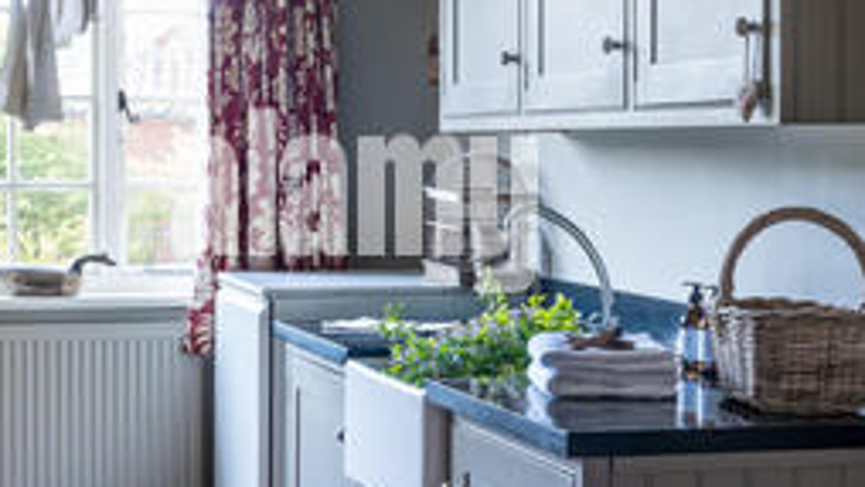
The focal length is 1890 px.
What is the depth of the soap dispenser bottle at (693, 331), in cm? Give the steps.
Opposite edges: (691, 283), (699, 380)
Real span ~ 18.9 cm
Span in the image = sqrt((699 - 691)**2 + (380 - 283)**2) = 97 px
Distance = focal length * real span / span in the image = 1890 * 18.9 / 97 = 368.3 cm
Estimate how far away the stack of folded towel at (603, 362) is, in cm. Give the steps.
Opposite edges: (528, 363), (678, 372)
Real span ~ 25.5 cm
Span in the image = sqrt((678 - 528)**2 + (372 - 363)**2) = 150 px
Distance = focal length * real span / span in the image = 1890 * 25.5 / 150 = 321.3 cm
